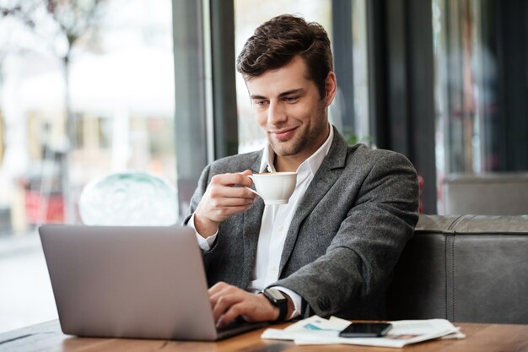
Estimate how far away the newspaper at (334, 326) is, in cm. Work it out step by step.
Edge pixels: (265, 330), (463, 336)
Actual size across the line of sight ≈ 37.1 cm
Size in the image = √((463 - 265)² + (336 - 330)²) = 198 px
Focal length ≈ 1280 px
Depth = focal length · actual size / size in the image = 1280 · 37.1 / 198 = 239.8 cm
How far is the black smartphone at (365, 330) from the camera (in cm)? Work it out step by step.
Edge pixels: (342, 330), (390, 329)
Actual size across the line of sight ≈ 8.9 cm
Size in the image = √((390 - 342)² + (330 - 329)²) = 48 px
Depth = focal length · actual size / size in the image = 1280 · 8.9 / 48 = 237.3 cm
